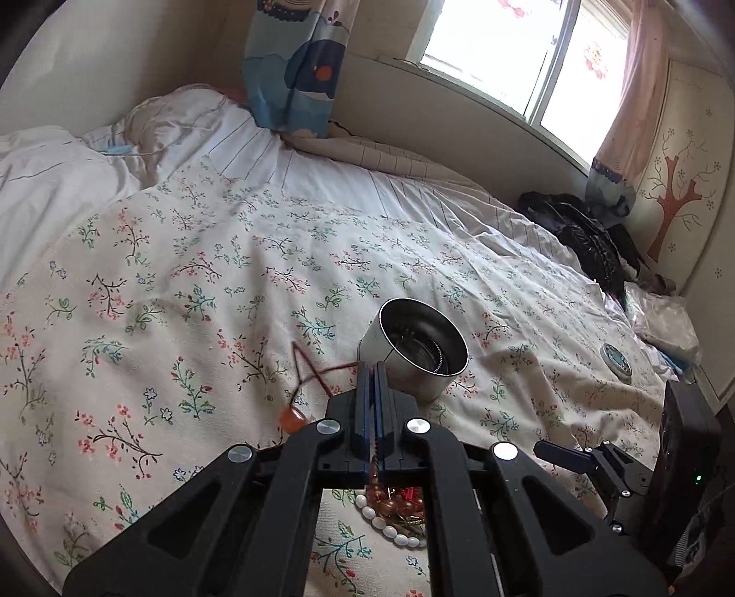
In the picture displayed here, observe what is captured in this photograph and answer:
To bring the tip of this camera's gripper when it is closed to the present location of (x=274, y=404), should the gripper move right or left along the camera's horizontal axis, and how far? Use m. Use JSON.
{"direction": "left", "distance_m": 0.068}

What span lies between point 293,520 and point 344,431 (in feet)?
0.124

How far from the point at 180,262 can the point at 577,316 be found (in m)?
0.755

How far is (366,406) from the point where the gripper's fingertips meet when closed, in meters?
0.038

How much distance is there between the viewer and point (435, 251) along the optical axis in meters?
0.531

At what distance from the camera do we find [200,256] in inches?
10.70

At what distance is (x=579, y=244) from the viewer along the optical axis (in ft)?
2.700

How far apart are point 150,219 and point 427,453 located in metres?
0.383

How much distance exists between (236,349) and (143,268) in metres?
0.149

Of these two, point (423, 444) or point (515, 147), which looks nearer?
point (423, 444)

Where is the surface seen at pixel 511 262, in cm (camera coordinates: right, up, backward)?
(37.1, 9.3, -64.3)

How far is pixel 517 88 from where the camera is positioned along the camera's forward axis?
0.983 metres

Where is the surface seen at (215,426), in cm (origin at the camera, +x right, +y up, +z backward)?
(-10.8, -9.2, -16.9)

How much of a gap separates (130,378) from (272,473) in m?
0.161

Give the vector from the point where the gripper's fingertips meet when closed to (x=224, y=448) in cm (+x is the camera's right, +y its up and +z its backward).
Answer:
(-9.8, -7.0, -2.9)

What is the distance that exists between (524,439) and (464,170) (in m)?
1.103

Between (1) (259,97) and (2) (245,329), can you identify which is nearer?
(2) (245,329)

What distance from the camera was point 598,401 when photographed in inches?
11.85

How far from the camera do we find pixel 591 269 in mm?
795

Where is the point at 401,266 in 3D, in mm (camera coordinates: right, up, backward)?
(56, 49, -425)

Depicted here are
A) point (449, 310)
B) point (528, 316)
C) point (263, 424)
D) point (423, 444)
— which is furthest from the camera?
point (528, 316)

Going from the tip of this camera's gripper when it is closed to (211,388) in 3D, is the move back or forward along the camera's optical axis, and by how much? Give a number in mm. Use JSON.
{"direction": "forward", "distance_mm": 59}

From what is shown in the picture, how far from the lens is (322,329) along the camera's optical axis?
0.921 feet

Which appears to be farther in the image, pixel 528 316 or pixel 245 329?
pixel 528 316

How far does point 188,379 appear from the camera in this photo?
0.186 metres

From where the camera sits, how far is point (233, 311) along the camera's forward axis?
0.869ft

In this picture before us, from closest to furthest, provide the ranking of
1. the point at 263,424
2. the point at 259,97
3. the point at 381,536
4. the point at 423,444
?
the point at 423,444
the point at 381,536
the point at 263,424
the point at 259,97
